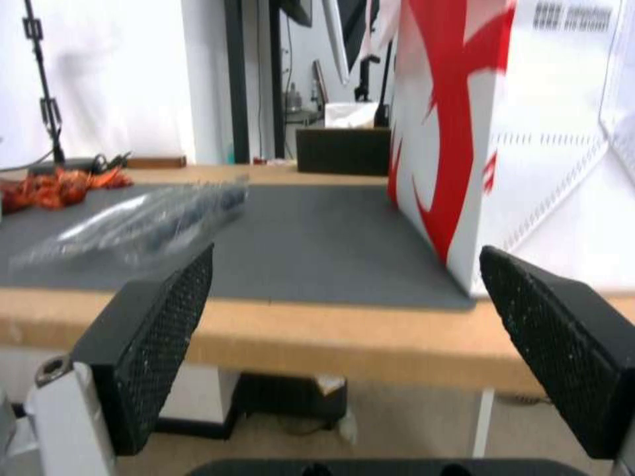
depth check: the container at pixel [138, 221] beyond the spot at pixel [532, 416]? no
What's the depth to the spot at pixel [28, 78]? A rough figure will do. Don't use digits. eight hundred ninety-seven millimetres
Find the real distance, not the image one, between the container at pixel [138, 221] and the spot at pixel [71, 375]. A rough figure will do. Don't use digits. three hundred forty-one millimetres
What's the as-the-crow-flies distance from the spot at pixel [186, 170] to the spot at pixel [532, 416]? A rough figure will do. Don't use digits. one thousand three hundred seventy millimetres
